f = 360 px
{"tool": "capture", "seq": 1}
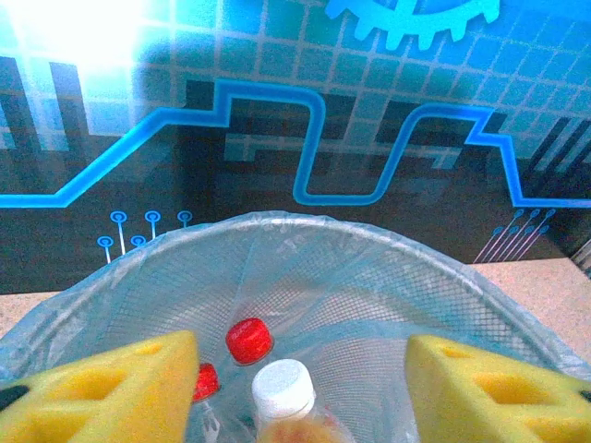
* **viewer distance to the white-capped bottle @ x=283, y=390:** 7 in
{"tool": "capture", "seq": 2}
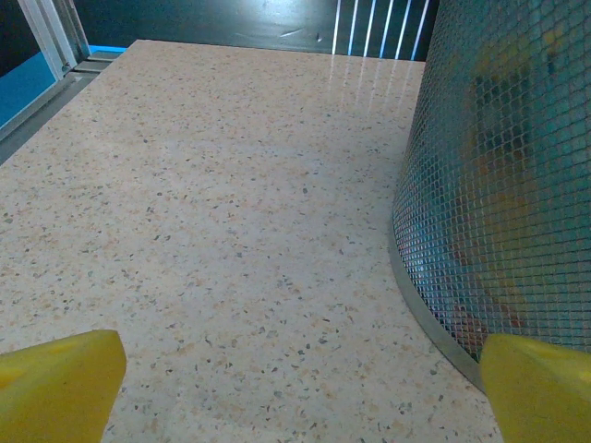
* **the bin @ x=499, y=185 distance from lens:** 5 in
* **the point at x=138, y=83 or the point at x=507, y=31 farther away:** The point at x=138, y=83
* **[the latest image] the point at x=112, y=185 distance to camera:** 10 in
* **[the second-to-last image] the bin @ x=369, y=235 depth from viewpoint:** 9 in
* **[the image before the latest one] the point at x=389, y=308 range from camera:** 10 in
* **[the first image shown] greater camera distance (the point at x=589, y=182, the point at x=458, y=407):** The point at x=589, y=182
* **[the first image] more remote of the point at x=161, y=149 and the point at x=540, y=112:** The point at x=540, y=112
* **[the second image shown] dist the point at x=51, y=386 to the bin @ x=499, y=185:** 5 in
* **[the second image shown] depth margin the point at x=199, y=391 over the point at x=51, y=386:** 3 in
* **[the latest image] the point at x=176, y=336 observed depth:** 7 in
